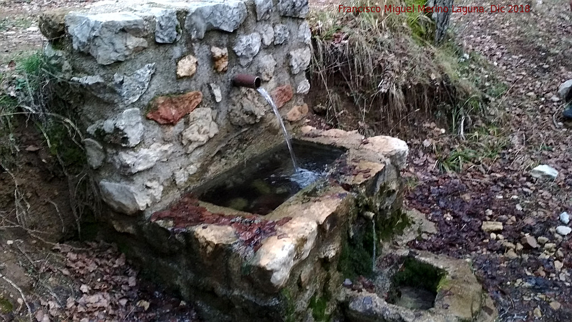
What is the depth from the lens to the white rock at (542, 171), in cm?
367.3
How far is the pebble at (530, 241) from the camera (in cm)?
290.9
